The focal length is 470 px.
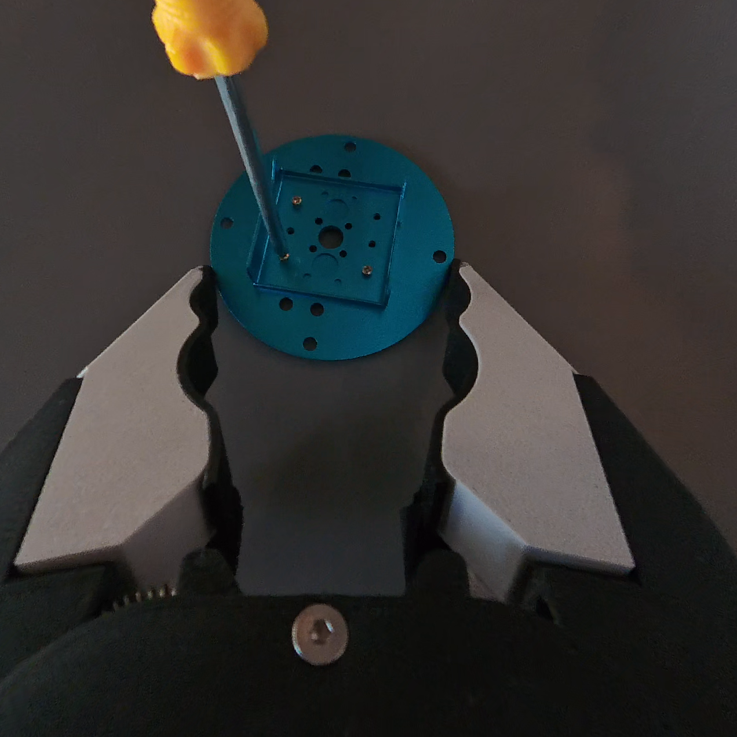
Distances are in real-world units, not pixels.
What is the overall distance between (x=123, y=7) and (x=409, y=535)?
0.710 ft

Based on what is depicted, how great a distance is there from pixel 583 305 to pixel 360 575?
0.345 ft

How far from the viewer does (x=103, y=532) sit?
6.5 cm

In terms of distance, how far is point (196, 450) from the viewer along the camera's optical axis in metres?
0.076

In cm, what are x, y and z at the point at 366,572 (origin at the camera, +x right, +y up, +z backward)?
(-0.1, -5.5, -13.8)

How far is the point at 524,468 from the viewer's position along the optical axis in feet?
0.252

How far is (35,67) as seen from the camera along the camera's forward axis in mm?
155

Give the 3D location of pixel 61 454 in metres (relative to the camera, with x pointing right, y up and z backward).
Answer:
(-0.050, -0.013, -0.074)

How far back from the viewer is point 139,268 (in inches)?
5.77

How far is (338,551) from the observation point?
13.9 cm

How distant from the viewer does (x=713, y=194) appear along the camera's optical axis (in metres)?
0.158

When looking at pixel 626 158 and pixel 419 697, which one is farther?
pixel 626 158

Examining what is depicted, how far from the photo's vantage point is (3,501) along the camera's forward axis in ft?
0.222

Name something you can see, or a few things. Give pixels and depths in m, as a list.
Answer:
- square blue bracket (375, 240): 0.147 m
- small screw (285, 257): 0.143 m
- dark table (621, 54): 0.165 m
- blue disc (411, 318): 0.144 m

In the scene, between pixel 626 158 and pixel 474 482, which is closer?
pixel 474 482

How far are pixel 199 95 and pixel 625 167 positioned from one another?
15.3 centimetres

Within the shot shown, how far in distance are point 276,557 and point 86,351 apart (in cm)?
8.5
